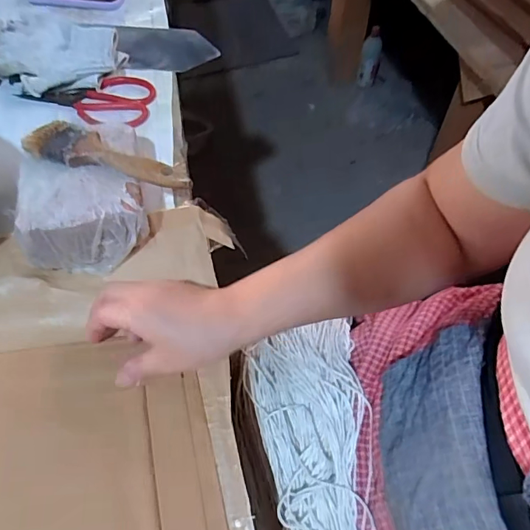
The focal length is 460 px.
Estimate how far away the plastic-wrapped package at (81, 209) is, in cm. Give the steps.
Edges: (14, 219), (147, 219)
Physical size across the view ≈ 13.0 cm
Apparent size = 147 - 14 = 133 px
Distance from the camera = focal length * physical size / apparent size = 460 * 13.0 / 133 = 45.0 cm
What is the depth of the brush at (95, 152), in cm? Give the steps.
Edges: (21, 140), (190, 179)
Physical size across the view ≈ 16.3 cm
Apparent size = sqrt((190 - 21)^2 + (179 - 140)^2) = 173 px
Distance from the camera = focal length * physical size / apparent size = 460 * 16.3 / 173 = 43.3 cm
